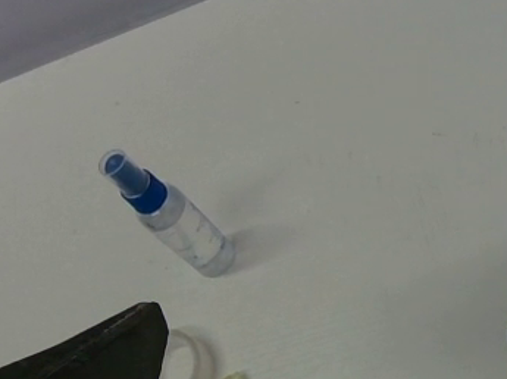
Suppose I mirror this picture across its horizontal axis. Would the blue-capped bottle at x=169, y=212 then appear on the right or left?
Answer: Left
Suppose the picture is drawn on a screen starting at its top row. Which shows up first, the tape roll or the blue-capped bottle at x=169, y=212?
Answer: The blue-capped bottle
Which way, right or left, is the correct direction to pan the camera to centre the blue-capped bottle at x=169, y=212?
Answer: Left
If the robot collected items in top-down order as shown in the photo, which of the blue-capped bottle at x=169, y=212 or the tape roll would be collected later?
Answer: The tape roll
